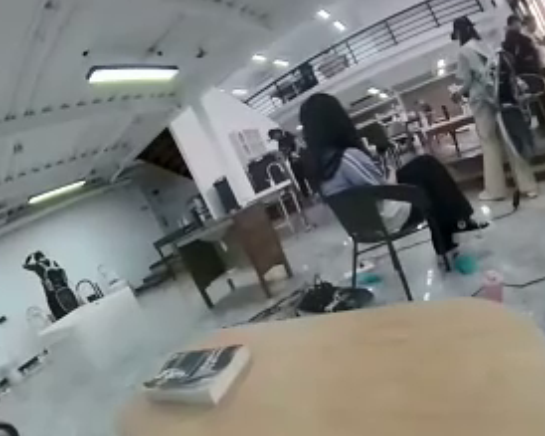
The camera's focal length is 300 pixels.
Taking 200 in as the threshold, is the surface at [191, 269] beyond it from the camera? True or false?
False.
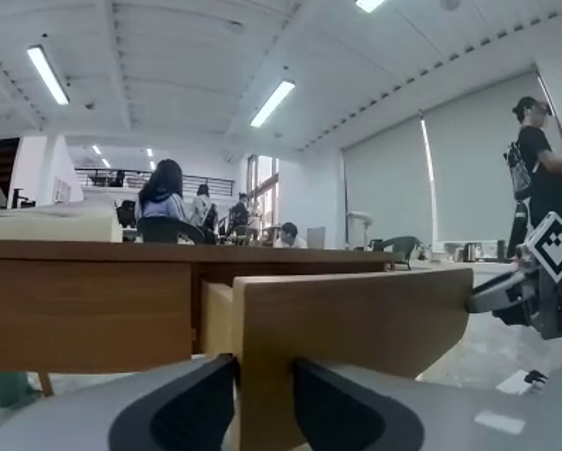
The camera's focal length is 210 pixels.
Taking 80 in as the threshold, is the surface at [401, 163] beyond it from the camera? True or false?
True.
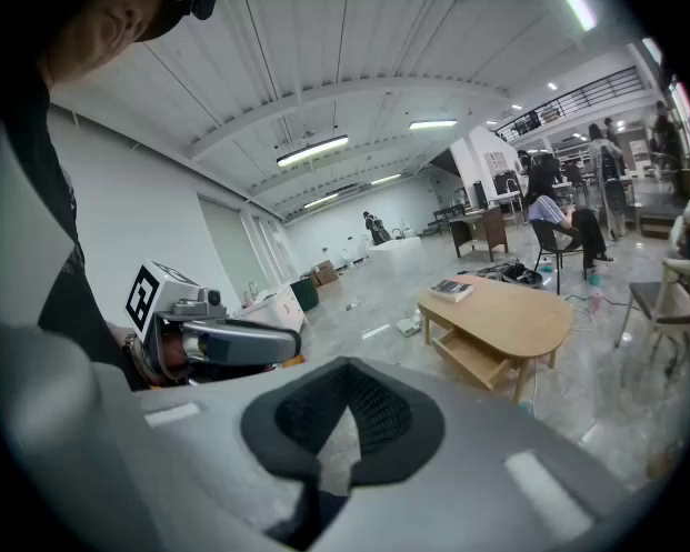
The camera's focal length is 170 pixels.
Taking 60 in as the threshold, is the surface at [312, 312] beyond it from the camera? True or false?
True.
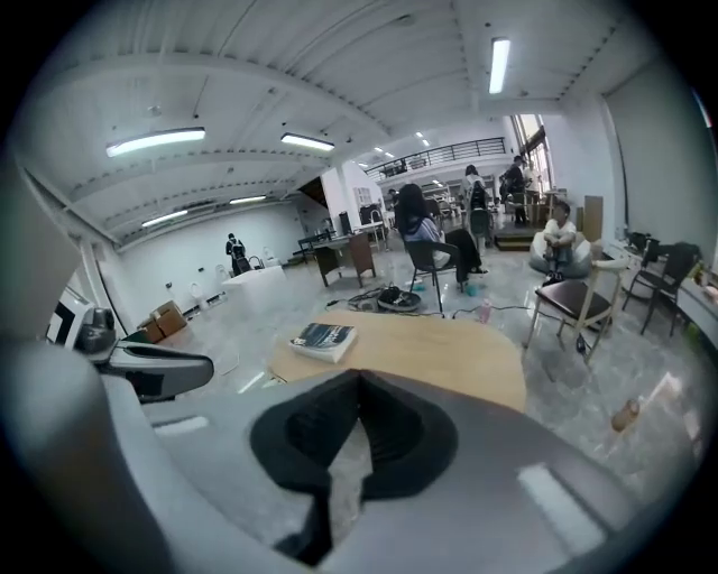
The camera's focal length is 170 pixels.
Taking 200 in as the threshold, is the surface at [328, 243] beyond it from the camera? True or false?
False.
